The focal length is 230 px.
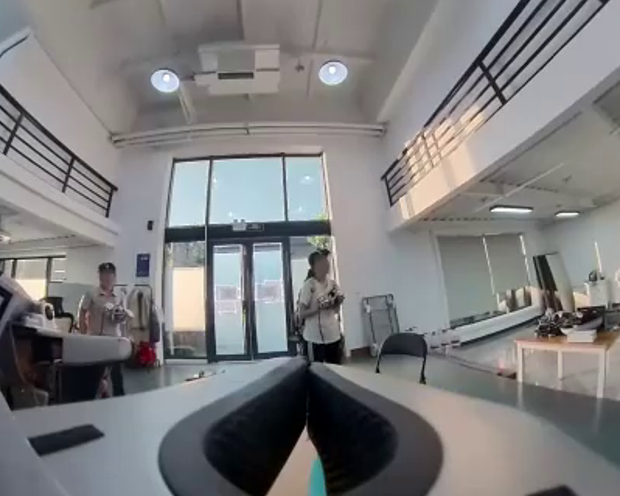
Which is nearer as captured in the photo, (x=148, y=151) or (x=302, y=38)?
(x=302, y=38)

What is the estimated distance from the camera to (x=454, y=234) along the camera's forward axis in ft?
15.979

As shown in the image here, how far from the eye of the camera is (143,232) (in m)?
4.026

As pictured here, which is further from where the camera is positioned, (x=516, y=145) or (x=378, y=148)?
(x=378, y=148)

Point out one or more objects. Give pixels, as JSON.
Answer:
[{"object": "blue bottle", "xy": [313, 481]}]

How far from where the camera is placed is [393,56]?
3.380 meters

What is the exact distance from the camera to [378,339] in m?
4.010

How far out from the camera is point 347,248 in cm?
445.0

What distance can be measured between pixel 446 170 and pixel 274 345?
3986 millimetres

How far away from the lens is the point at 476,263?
4.827 meters

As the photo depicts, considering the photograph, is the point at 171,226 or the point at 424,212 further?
the point at 171,226

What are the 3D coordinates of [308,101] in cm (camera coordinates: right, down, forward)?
(-4.2, -336.7, 489.3)

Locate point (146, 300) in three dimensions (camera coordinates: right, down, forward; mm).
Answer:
(-2766, 897, 3480)

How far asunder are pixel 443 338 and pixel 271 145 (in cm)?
535.7

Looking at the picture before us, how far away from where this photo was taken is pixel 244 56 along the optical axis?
308.7cm

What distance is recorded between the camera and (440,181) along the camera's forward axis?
2873mm

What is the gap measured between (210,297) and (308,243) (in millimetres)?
2148

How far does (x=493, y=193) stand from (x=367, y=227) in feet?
7.660
